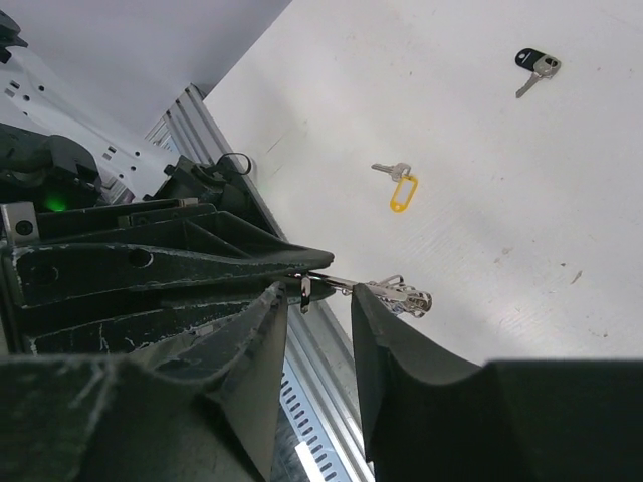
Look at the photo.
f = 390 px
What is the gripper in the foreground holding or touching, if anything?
It seems to be holding a small, shiny, silver-coloured metal item between its dark fingers.
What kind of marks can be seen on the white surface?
Small dark scuffs and specks
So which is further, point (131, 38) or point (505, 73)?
point (131, 38)
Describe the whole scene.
A dark robot gripper reaches in from the bottom of the view, over the edge of a white tabletop. Two keys lie apart on the table, one with a yellow tag and one with a black tag. Another dark robotic part comes in from the left, and metal rails run along the table's edge.
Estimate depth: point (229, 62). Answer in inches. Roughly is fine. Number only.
30
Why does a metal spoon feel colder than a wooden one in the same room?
Metal conducts heat away from your hand faster than wood does.
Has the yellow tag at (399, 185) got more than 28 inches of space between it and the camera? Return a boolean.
False
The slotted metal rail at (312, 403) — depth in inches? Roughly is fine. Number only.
19
